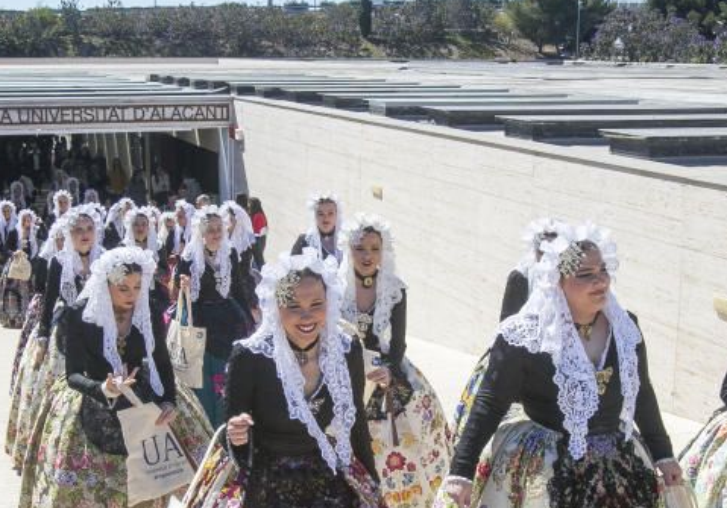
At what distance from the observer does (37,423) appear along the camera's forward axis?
5878 mm

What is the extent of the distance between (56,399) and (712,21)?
60501 mm

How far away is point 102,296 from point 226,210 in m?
3.23

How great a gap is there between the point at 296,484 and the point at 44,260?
571cm

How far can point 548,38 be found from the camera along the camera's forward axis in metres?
68.1

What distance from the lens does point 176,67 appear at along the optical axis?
39.9 m

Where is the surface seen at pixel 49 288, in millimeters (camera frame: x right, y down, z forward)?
(-1826, 203, 7097)

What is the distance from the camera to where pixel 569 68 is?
37.7 metres

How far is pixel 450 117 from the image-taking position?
1484cm

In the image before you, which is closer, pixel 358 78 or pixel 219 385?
pixel 219 385

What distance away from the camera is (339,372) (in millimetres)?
4276

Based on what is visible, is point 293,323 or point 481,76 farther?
point 481,76

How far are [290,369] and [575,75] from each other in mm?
28613

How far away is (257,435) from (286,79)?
873 inches

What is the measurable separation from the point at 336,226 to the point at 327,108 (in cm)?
965

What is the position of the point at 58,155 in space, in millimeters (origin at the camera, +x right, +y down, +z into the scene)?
(-7376, -2376, 29682)

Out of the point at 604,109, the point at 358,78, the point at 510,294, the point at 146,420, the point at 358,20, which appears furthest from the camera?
the point at 358,20

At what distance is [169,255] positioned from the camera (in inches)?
477

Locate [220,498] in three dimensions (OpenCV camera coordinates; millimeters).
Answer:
(-492, 841, 4184)

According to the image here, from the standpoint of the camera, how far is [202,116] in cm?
2110

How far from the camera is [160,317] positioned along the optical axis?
5.85m

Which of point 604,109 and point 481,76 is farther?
point 481,76

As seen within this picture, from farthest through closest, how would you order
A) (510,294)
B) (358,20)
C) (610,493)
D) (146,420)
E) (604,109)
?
(358,20), (604,109), (510,294), (146,420), (610,493)
